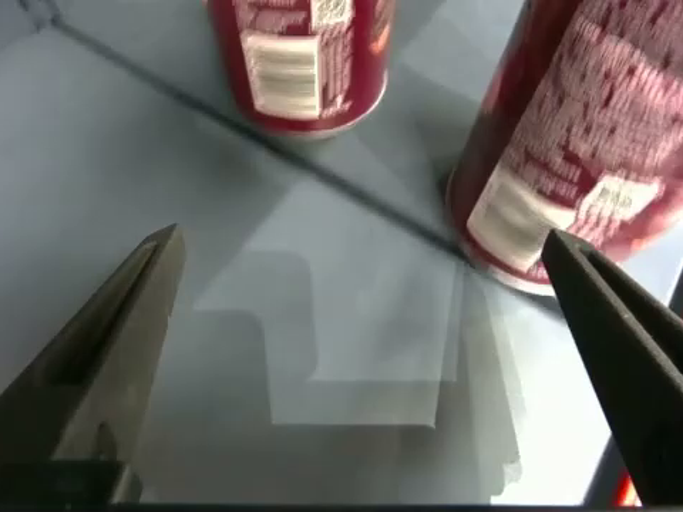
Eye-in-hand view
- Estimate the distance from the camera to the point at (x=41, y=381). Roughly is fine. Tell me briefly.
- About 74 millimetres.
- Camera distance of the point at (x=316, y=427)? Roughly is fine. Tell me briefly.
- Maybe 144 millimetres.
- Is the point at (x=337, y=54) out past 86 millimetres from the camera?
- yes
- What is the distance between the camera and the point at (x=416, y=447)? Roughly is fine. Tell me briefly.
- It's 141 millimetres away.
